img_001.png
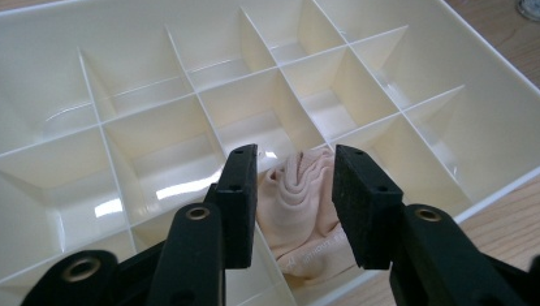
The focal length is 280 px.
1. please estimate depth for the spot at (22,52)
About 0.173 m
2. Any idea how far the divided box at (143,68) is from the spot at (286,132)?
About 0.121 m
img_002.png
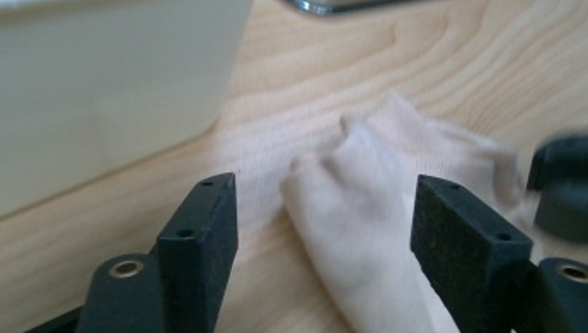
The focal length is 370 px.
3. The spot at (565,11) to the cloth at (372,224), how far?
About 0.302 m
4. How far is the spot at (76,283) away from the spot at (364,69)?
About 0.160 m
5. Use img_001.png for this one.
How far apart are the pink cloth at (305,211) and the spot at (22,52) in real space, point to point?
About 0.196 m
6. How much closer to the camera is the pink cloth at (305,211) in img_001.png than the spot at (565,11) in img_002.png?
0.163 m
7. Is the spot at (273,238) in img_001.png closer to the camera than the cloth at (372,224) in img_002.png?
No
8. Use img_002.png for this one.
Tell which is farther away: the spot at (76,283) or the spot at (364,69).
The spot at (364,69)
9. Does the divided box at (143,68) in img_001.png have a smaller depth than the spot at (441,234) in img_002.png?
No
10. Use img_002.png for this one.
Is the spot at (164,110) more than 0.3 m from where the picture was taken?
No
